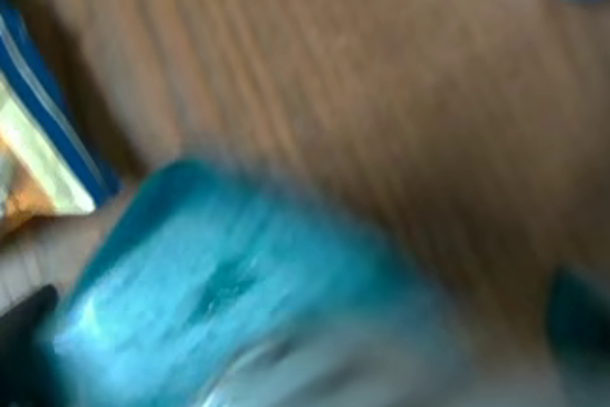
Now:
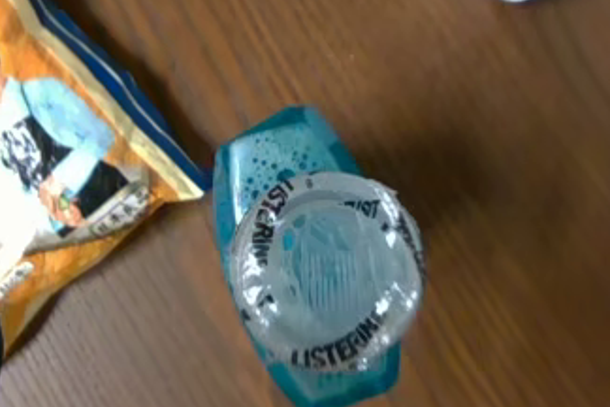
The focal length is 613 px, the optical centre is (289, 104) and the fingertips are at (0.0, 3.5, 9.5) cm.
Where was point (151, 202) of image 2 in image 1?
[10, 214]
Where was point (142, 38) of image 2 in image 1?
out of view
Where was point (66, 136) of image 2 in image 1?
out of view
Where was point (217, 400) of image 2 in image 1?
out of view
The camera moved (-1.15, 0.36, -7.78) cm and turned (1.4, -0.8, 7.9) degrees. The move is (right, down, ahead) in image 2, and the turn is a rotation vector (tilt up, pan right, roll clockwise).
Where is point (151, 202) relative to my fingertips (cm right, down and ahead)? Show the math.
In image 1: (10, 214)
Lens distortion: small
With the camera's turn undone = (10, 214) rotated by (-1.4, 0.8, -7.9) degrees = (37, 266)
Disparity in x = 37 − 151 = -114 px
Pixels from centre = 37 − 289 = -252 px
Depth = (focal length × move right − pixels from centre × move ahead) ÷ disparity = (613 × (-1.15) − (-252) × (-7.78)) ÷ (-114) = (-704.95 − 1960.56) ÷ (-114) = -2665.51 ÷ (-114) = 23.4 cm
Right of the camera = (x − centre x) × depth ÷ focal length = (151 − 289) × 23.4 ÷ 613 = -5.3 cm
Down from the camera = (y − centre y) × depth ÷ focal length = (202 − 104) × 23.4 ÷ 613 = 3.7 cm
Offset = (right, down, depth) − fingertips = (-5.3, 3.7, 23.4) − (0.0, 3.5, 9.5) = (-5.3, 0.2, 13.9) cm
Would closing now pinch that exact spot? no
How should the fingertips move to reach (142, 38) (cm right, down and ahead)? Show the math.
In image 1: out of view, so can't triangulate
Depth by eye ≈ 27.9 cm
Right of the camera = (x − centre x) × depth ÷ focal length = (142 − 289) × 27.9 ÷ 613 = -6.7 cm
Down from the camera = (y − centre y) × depth ÷ focal length = (38 − 104) × 27.9 ÷ 613 = -3.0 cm
Offset = (right, down, depth) − fingertips = (-6.7, -3.0, 27.9) − (0.0, 3.5, 9.5) = (-6.7, -6.5, 18.4) cm
Would closing now pinch that exact spot? no
